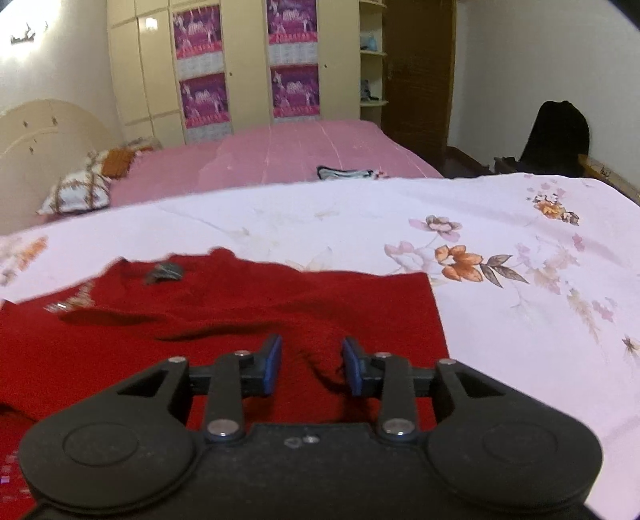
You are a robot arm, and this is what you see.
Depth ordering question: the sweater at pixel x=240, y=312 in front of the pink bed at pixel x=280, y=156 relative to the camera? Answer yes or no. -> Yes
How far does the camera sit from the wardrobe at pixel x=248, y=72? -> About 1.855 m
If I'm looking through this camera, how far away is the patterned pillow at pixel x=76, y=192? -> About 0.991 m
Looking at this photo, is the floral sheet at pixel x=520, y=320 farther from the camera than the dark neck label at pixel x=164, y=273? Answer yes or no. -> No
